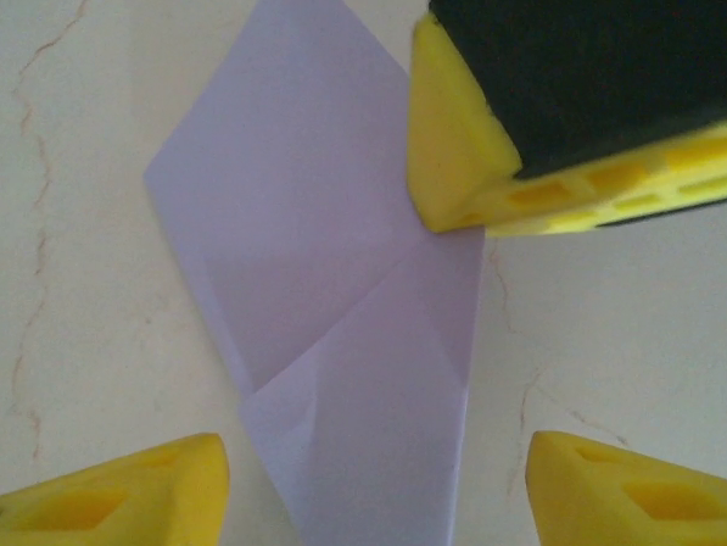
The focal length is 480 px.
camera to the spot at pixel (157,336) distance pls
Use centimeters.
Its depth is about 16 cm.
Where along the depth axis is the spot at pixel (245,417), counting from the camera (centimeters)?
Maybe 15 cm.
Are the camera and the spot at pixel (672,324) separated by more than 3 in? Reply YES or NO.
YES
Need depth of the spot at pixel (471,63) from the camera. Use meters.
It's about 0.07 m away.
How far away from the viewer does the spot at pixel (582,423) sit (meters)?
Somewhere near 0.16 m.
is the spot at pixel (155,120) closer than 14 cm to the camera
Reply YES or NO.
NO
